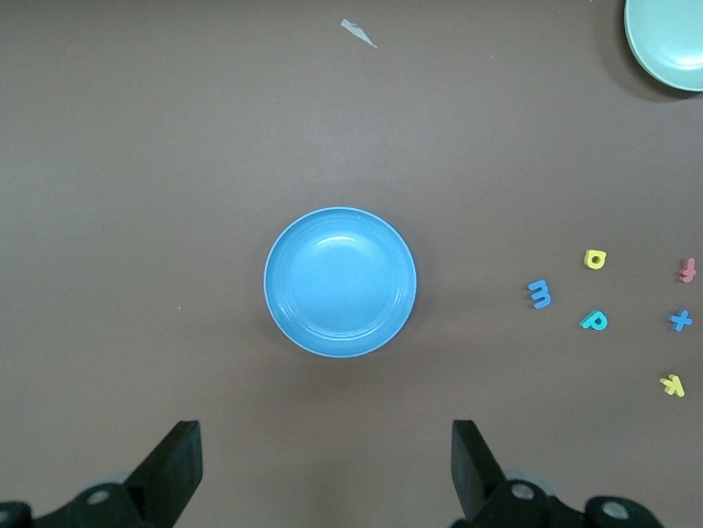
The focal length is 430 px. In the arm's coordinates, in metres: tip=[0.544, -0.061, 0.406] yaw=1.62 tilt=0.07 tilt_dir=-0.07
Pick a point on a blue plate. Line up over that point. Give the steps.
Blue plate: at (341, 279)
Where the gripper would land: (349, 267)
Gap right in the picture ≈ -0.012 m
Gap up in the picture ≈ -0.016 m
Picture right, in the arm's axes = (cos(yaw), sin(yaw)) = (cos(1.62), sin(1.62)) = (-0.049, 0.999)
Picture up, in the arm's axes = (-sin(yaw), cos(yaw)) = (-0.999, -0.049)
Move = gap right × picture right + gap up × picture up = -0.012 × (-0.049, 0.999) + (-0.016) × (-0.999, -0.049) = (0.017, -0.011) m
New position = tip + move = (0.544, -0.061) + (0.017, -0.011) = (0.561, -0.072) m
Length of the move = √(0.017² + (-0.011)²) = 0.02025 m
Lined up to begin with (within 0.02 m)? 0.02025 ≥ 0.02, so no
